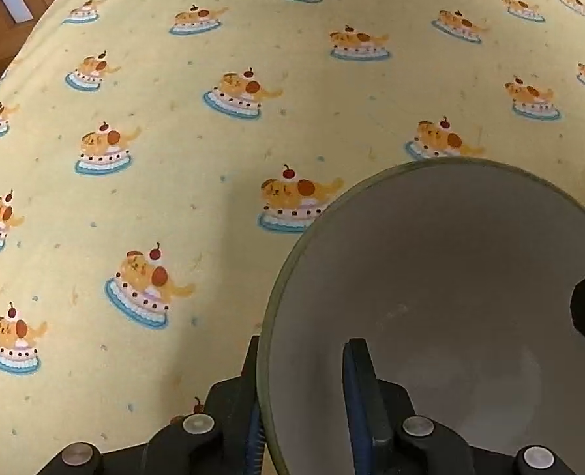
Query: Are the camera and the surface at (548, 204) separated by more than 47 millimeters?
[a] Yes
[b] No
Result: a
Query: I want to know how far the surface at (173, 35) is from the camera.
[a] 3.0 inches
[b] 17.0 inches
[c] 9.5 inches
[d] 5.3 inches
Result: c
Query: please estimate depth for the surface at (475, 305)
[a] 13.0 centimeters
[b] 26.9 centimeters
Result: a
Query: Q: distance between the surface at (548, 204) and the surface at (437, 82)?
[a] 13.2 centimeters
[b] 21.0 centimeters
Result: a
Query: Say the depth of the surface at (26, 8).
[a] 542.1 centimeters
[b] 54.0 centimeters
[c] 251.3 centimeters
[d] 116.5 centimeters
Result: b
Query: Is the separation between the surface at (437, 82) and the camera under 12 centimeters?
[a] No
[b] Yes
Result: a
